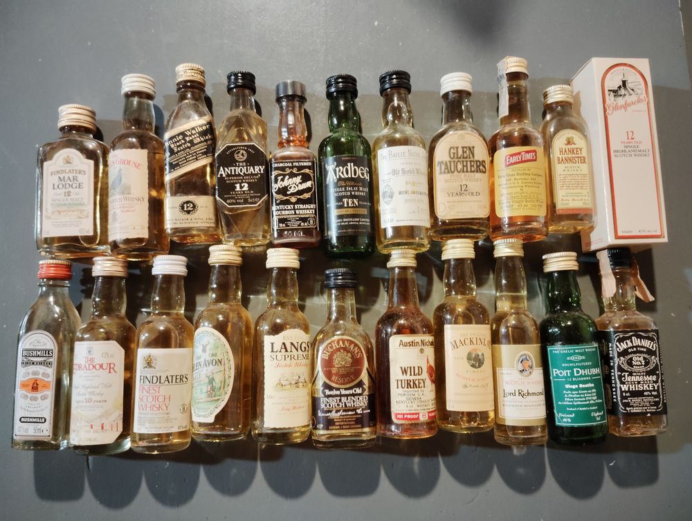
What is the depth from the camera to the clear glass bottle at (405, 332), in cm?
34.4
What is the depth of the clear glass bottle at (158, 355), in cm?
34.5
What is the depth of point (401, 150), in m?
0.346
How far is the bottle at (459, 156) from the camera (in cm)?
36.6
